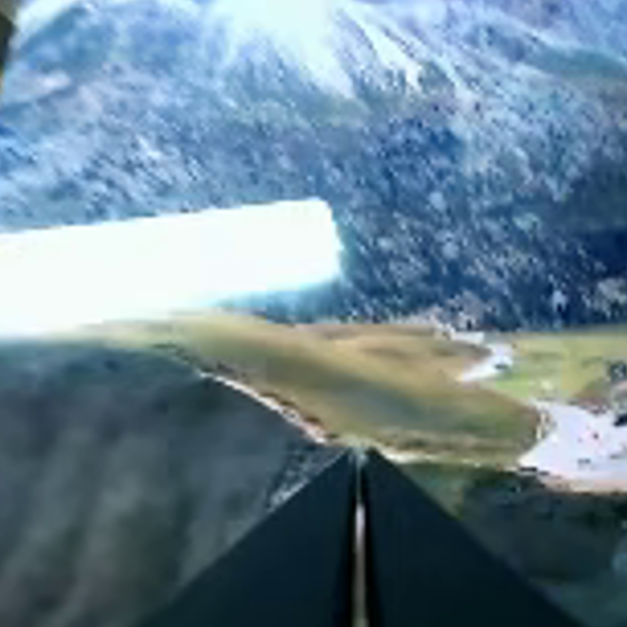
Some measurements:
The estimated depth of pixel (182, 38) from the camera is 66 centimeters.
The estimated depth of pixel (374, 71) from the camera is 72 centimeters.
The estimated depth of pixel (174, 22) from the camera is 66 centimeters.
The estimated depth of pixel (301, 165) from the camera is 67 centimeters.
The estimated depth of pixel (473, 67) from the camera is 75 centimeters.
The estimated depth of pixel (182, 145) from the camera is 63 centimeters.
